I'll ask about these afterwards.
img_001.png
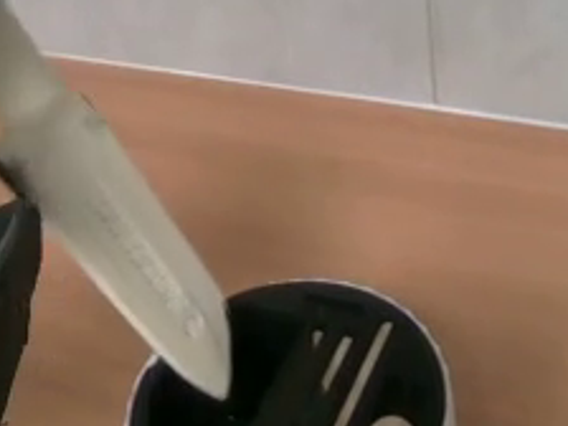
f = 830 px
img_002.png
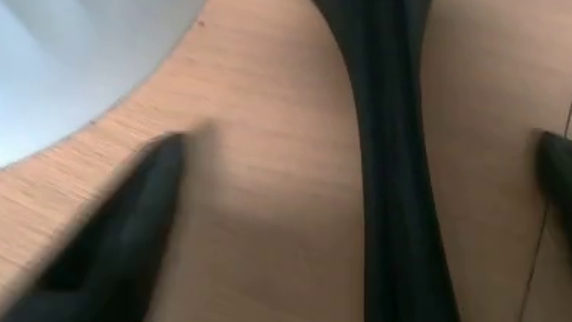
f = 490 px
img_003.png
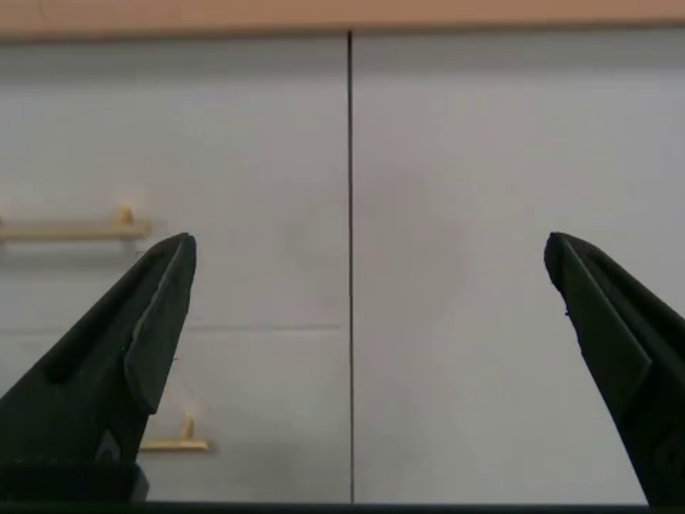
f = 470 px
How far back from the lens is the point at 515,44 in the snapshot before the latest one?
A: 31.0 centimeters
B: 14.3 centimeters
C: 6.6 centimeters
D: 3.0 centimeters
B

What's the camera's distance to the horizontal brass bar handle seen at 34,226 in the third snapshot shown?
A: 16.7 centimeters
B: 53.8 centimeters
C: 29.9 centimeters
C

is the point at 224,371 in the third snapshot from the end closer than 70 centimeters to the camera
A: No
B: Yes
B

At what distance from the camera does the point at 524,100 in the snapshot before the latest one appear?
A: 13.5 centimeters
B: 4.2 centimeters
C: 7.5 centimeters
A

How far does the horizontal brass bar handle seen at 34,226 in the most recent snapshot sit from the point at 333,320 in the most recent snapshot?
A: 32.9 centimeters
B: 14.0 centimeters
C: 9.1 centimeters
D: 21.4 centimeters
D

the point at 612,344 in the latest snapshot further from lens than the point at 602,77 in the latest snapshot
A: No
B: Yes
A

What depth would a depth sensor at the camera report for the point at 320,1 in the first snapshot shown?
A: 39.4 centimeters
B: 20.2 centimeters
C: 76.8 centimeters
C

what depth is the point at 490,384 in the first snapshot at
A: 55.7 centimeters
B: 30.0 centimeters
A

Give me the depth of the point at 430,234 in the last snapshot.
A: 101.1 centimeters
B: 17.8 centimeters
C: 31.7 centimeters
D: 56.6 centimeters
C

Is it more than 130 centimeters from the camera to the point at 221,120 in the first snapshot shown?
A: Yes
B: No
B

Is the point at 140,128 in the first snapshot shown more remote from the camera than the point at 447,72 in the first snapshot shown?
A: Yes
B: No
A

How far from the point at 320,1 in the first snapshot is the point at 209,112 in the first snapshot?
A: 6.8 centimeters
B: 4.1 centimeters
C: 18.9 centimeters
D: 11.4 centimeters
C

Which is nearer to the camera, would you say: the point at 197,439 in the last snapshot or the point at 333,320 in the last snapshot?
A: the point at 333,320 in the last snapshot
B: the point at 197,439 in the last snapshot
A

